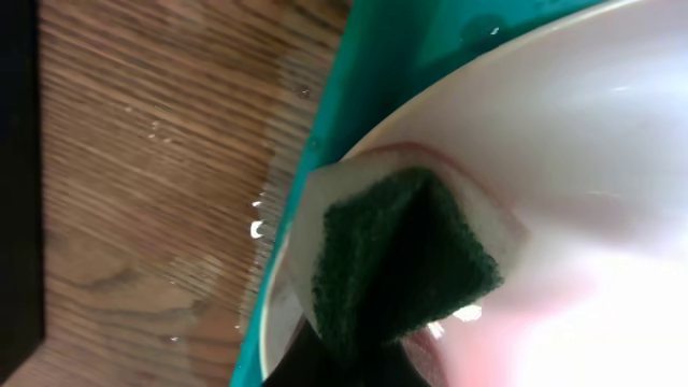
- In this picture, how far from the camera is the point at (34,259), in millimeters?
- 134 mm
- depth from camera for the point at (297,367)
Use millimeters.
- 60 mm
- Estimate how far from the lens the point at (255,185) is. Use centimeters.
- 10.3 cm
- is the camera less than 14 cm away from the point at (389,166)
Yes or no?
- yes
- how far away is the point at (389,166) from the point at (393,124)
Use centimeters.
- 1.1 cm
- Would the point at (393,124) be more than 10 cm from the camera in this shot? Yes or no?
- no
